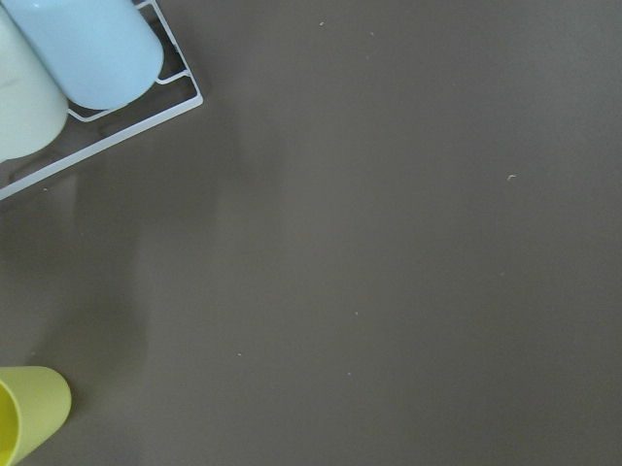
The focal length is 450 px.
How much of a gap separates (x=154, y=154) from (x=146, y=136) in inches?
0.72

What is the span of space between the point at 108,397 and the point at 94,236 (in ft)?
0.435

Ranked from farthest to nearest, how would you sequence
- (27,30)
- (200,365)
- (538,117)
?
(538,117) → (200,365) → (27,30)

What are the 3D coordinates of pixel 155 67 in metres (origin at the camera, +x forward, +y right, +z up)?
(0.311, -0.108, 0.116)

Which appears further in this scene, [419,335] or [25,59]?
[419,335]

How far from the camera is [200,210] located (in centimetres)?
38.5

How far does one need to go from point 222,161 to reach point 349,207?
0.117 m

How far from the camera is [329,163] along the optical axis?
392 mm

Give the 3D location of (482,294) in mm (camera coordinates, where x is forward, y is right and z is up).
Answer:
(377, 143, -49)

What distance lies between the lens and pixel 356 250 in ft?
1.251

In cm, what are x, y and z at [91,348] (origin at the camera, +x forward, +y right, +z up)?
(36.9, -17.9, -9.2)

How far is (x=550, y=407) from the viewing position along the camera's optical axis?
0.365m

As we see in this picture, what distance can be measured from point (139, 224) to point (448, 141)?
276 mm

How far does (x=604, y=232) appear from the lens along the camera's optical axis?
385 millimetres

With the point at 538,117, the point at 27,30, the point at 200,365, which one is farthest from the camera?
the point at 538,117

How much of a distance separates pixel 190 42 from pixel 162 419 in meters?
0.325

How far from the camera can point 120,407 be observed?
363 mm

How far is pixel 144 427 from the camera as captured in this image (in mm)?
361

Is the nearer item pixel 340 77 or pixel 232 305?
pixel 232 305

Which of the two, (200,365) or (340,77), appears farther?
(340,77)

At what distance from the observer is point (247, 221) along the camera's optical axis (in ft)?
1.261

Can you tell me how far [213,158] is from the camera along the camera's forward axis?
0.392 metres

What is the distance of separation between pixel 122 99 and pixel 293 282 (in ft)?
0.615
